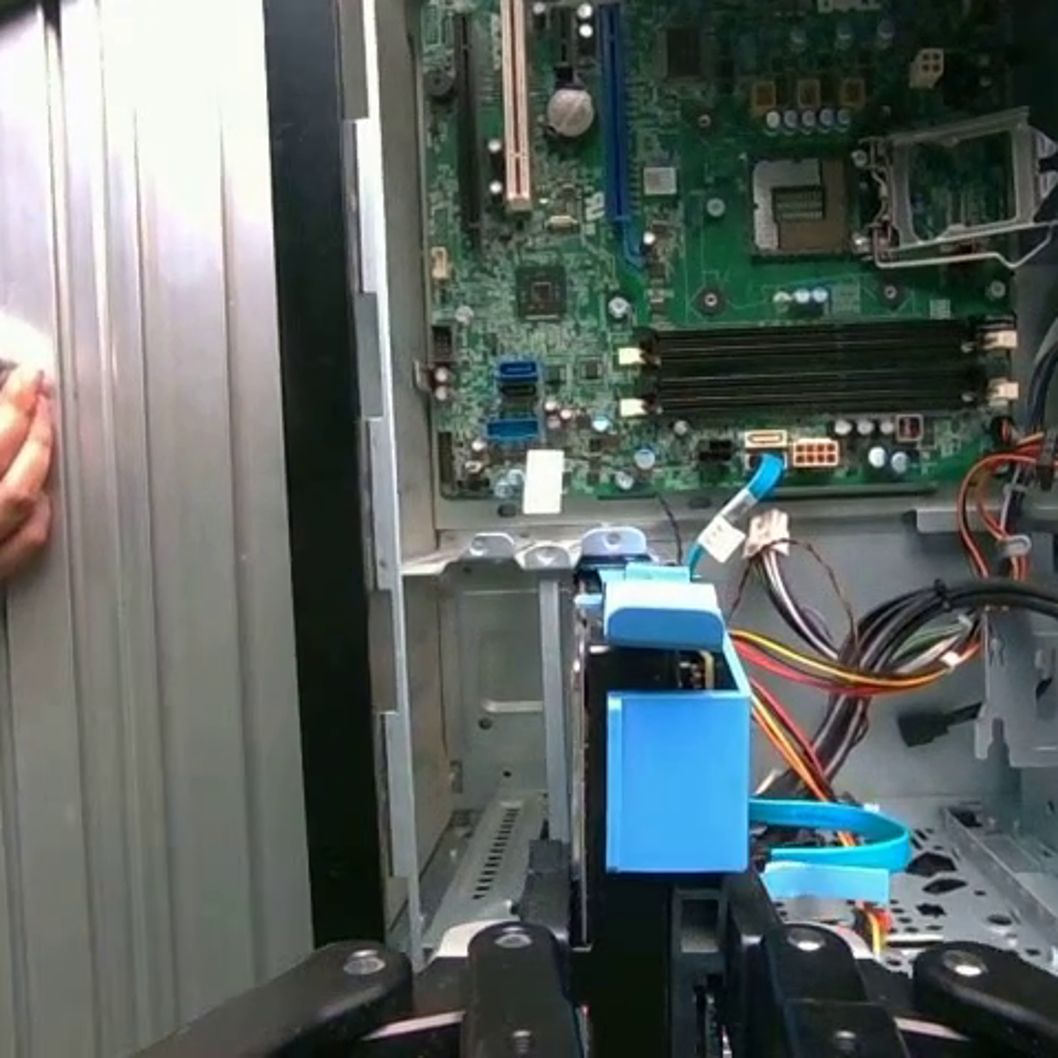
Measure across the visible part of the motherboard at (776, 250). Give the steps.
Physical size ≈ 24.0 cm
Edge pixels: (428, 250), (1017, 250)
Size in the image = 1017 − 428 = 589 px
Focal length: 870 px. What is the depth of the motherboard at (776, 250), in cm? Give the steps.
Depth = focal length × physical size ÷ size in the image = 870 × 24.0 ÷ 589 = 35.4 cm
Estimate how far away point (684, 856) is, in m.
0.121
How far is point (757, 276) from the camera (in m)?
0.366
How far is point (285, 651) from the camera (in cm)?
40.2
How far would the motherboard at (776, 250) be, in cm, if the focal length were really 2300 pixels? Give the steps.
Depth = focal length × physical size ÷ size in the image = 2300 × 24.0 ÷ 589 = 93.7 cm
